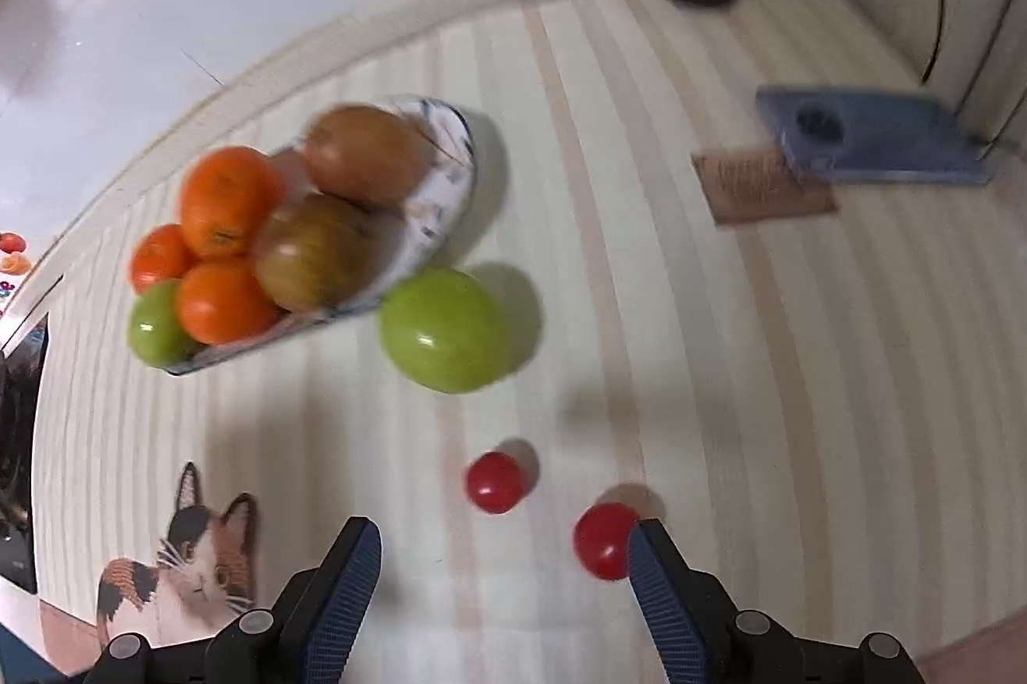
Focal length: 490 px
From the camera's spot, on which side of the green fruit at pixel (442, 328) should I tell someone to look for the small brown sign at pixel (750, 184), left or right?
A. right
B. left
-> A. right
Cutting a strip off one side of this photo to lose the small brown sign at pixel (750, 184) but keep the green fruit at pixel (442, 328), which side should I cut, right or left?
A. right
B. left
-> A. right
